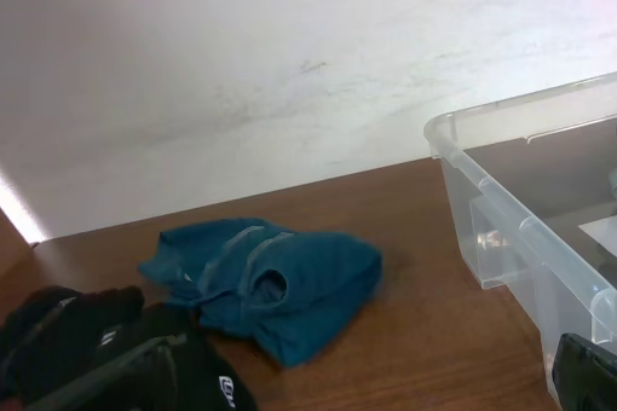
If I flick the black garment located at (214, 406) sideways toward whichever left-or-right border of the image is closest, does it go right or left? left
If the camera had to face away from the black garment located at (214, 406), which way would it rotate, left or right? right
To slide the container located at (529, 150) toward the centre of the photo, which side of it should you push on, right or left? right
